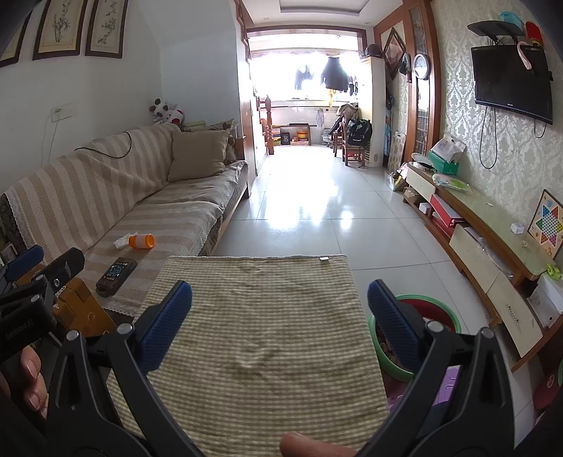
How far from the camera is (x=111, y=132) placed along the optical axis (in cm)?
116.1

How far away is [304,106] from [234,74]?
2.881m

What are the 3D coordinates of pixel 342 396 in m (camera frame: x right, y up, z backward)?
(0.107, -0.301, -0.266)

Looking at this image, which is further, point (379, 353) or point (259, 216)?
point (259, 216)

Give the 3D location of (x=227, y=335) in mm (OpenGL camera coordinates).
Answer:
(-109, -239, -393)

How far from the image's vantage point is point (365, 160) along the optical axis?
300.4 cm

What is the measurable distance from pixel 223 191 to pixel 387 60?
9.991 ft

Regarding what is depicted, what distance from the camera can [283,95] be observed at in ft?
12.873

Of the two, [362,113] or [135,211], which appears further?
[362,113]

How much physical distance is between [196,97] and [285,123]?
9.704 feet

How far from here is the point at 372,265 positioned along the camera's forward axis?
1.196 m

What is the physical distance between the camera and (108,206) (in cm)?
90.3

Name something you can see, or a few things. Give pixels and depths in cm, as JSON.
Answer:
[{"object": "green-rimmed red basin", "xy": [427, 309], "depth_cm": 44.4}]

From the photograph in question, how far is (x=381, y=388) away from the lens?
0.263 m

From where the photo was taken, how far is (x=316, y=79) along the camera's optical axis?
3545 millimetres

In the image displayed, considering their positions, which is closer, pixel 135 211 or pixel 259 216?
pixel 135 211

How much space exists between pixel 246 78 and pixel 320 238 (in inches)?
73.08

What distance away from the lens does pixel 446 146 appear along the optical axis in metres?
1.447
